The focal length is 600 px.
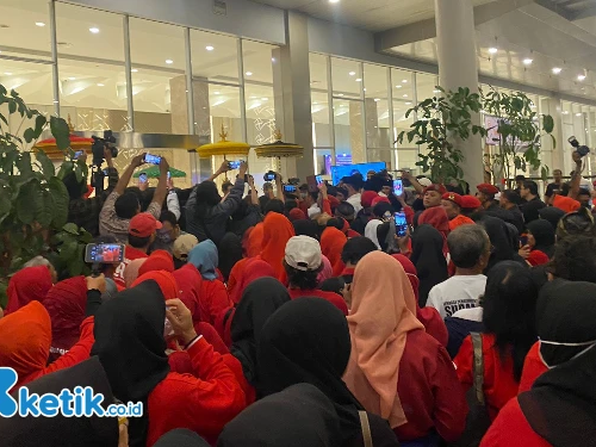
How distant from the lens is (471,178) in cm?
855

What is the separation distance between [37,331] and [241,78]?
36.0 ft

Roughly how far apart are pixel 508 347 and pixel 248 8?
11.0m

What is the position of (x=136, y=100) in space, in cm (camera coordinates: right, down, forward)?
(-298, -227, 1103)

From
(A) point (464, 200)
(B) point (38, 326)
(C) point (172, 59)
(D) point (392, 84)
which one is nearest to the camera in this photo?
(B) point (38, 326)

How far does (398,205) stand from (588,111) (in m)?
21.7

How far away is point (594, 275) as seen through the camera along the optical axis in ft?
7.32

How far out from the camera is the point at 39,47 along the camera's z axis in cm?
976

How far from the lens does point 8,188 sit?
3.56 metres

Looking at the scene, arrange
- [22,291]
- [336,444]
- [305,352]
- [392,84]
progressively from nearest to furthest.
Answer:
[336,444]
[305,352]
[22,291]
[392,84]

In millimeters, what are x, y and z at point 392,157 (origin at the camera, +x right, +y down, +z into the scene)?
(2622, -1814, 16563)

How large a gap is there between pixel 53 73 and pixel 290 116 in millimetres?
4854

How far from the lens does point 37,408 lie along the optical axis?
1.46m

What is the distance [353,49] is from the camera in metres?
14.3

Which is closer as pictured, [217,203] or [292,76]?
[217,203]

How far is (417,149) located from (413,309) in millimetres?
15496

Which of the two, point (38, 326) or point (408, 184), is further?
point (408, 184)

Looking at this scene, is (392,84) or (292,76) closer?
(292,76)

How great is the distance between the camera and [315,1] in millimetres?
12073

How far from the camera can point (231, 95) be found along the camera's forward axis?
1257cm

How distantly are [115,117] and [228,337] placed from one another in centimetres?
883

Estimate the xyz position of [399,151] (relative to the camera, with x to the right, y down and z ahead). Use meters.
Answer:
(2.86, -2.01, 16.80)

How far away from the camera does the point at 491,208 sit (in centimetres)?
619
